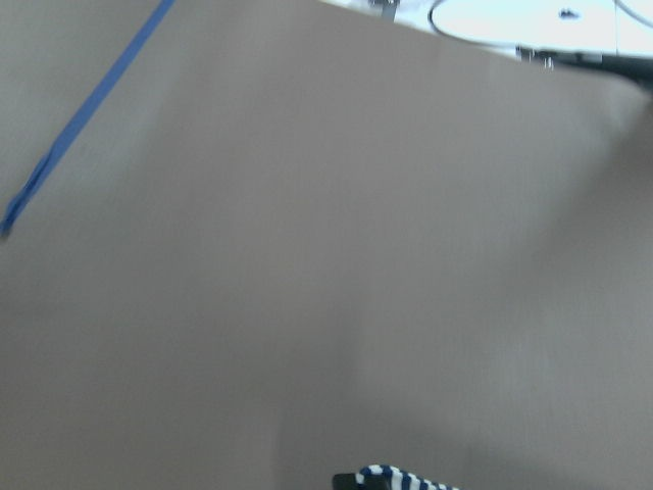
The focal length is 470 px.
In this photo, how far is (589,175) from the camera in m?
0.314

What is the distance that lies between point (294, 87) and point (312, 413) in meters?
0.212

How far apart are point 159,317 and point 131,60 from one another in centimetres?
18.5

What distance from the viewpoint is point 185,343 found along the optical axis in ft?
0.768

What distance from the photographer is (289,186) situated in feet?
0.933

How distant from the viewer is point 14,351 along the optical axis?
22.3cm

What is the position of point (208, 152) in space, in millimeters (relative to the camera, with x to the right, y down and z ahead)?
(-72, -58, 289)

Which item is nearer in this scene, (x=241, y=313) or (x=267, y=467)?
(x=267, y=467)

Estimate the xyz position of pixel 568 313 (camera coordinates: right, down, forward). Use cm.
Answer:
(13.5, 3.7, 26.5)

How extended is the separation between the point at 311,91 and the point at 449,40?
0.123m

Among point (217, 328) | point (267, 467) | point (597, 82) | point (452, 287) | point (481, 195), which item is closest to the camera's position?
point (267, 467)

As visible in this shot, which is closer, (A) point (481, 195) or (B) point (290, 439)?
(B) point (290, 439)

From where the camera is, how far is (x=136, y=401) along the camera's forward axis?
0.219 meters

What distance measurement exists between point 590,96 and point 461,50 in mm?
100

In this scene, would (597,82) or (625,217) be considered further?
(597,82)

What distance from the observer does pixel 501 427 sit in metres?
0.230

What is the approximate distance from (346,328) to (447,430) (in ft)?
0.225

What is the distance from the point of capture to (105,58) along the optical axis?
12.42 inches

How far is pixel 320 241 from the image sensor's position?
26.9 cm

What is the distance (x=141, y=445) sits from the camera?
211 mm

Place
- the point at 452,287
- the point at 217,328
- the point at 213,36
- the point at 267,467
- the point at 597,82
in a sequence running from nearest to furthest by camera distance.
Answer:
the point at 267,467 → the point at 217,328 → the point at 452,287 → the point at 213,36 → the point at 597,82

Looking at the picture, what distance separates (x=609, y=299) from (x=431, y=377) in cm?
12.1

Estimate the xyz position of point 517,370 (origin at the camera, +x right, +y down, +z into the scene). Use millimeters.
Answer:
(99, 63, 246)
